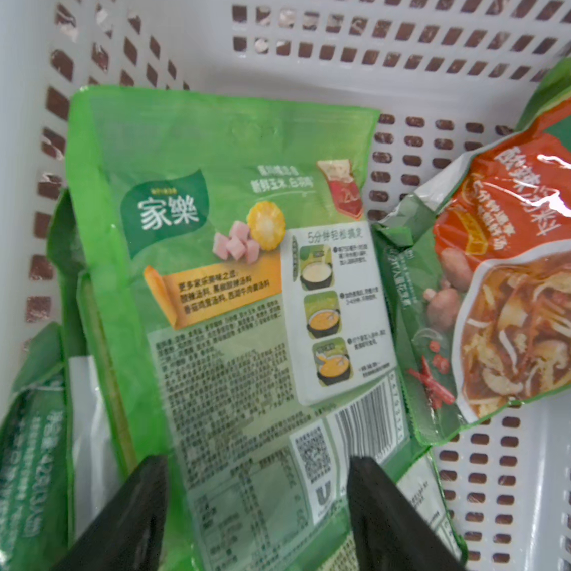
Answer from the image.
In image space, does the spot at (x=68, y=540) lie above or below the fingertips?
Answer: below
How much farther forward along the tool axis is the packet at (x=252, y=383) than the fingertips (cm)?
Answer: 1.6 cm
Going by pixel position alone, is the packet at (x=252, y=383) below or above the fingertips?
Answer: above
